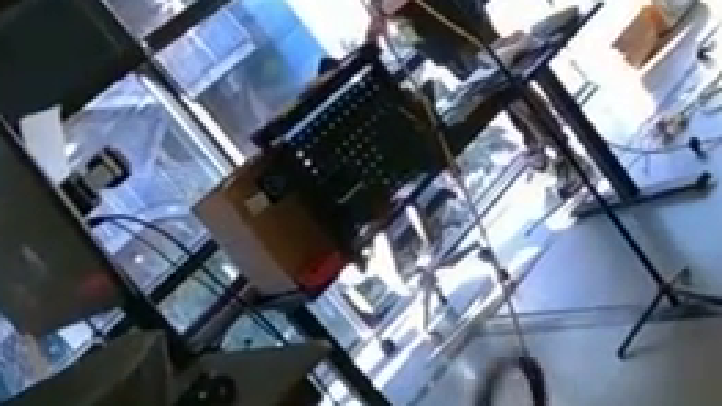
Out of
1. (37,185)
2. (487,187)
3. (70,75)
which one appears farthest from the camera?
(487,187)

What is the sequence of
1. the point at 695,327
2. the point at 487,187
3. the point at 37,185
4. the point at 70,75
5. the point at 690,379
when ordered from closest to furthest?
the point at 37,185 < the point at 690,379 < the point at 695,327 < the point at 70,75 < the point at 487,187

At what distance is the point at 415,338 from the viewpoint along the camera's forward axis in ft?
12.13

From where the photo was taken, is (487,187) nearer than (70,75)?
No

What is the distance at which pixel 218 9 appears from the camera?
387.3cm

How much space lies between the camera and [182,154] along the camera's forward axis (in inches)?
145.98

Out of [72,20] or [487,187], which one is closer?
[72,20]

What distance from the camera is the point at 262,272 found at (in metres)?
2.64

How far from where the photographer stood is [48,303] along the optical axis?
1191 mm

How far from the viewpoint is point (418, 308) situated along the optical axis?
12.220 feet

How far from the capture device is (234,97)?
3.85 m

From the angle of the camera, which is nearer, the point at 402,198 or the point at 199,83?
the point at 402,198

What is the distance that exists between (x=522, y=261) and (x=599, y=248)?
17.64 inches

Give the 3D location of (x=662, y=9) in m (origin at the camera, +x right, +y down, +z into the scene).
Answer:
(1.524, -0.975, 4.456)

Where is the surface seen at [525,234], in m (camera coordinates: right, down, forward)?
(0.737, 0.141, 3.960)

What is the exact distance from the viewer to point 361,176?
2613mm

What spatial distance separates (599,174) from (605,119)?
0.55 m

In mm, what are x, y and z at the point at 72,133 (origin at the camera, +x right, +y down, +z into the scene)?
(-1140, -277, 3582)

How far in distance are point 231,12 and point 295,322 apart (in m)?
1.52

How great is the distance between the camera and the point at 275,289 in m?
2.64

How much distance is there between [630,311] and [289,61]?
1.85 meters

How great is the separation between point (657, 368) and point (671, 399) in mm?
179

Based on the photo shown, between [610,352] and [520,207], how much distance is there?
124.1 cm
